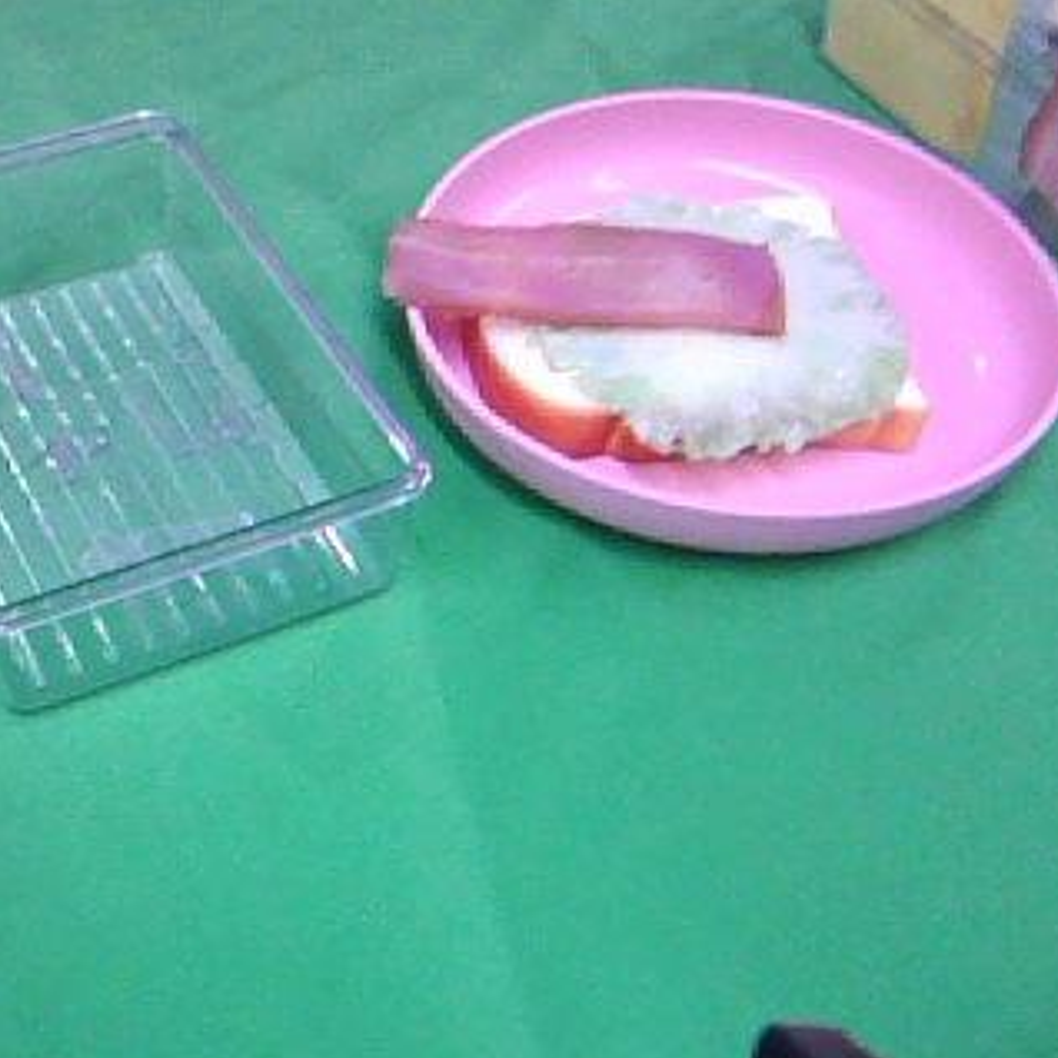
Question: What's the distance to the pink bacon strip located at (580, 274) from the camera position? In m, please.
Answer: The camera is 0.518 m from the pink bacon strip located at (580, 274).

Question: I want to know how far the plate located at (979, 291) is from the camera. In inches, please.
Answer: Depth: 21.6 in.

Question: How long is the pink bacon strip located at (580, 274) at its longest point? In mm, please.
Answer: It comes to about 123 mm.

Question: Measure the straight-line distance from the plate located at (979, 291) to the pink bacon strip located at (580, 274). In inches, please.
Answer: About 5.5 in.

